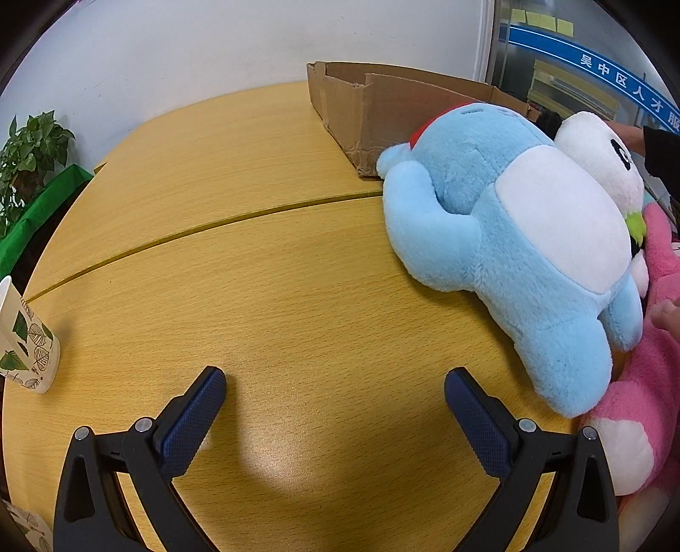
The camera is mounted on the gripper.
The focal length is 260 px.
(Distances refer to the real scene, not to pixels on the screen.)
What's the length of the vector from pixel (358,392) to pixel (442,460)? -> Roughly 5.3 cm in a straight line.
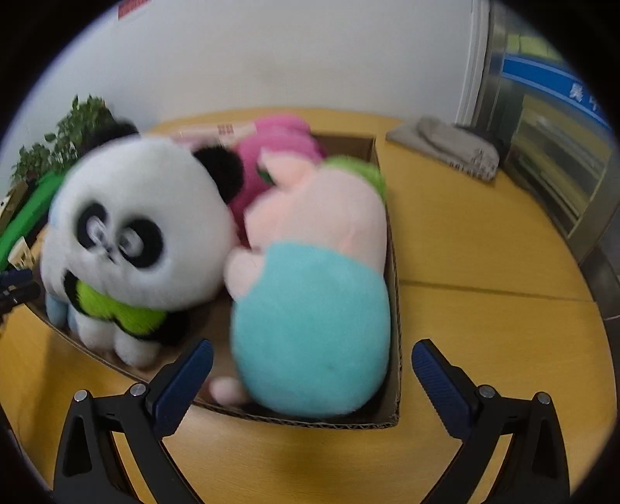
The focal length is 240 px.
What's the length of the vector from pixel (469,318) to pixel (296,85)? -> Roughly 90.6 cm in a straight line.
